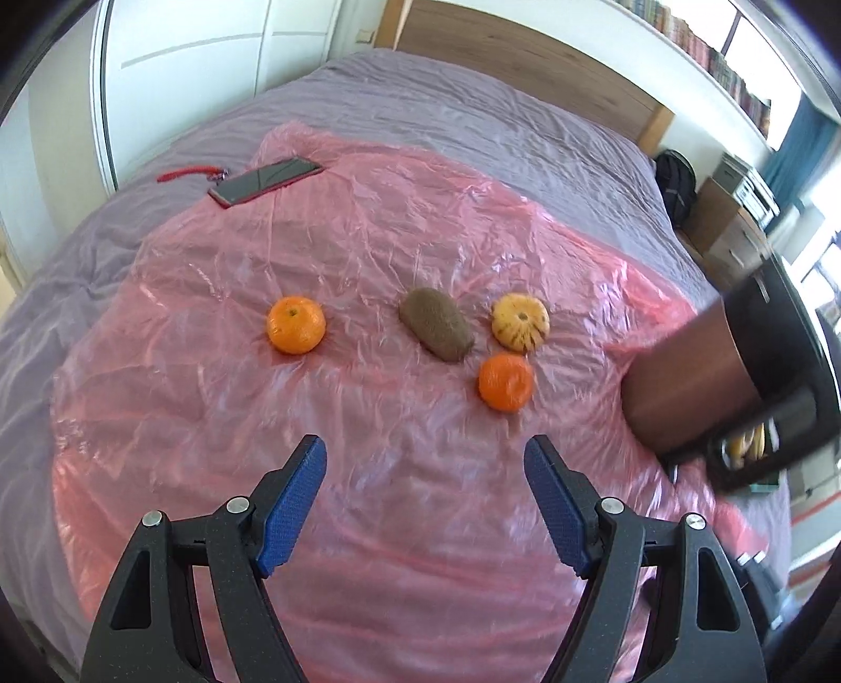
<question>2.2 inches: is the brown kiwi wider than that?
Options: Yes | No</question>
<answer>No</answer>
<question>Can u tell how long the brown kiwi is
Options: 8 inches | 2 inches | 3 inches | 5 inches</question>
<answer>3 inches</answer>
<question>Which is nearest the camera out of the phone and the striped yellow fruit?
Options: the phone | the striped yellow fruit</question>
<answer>the striped yellow fruit</answer>
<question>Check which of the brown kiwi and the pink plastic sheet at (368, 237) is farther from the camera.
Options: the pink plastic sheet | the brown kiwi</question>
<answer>the pink plastic sheet</answer>
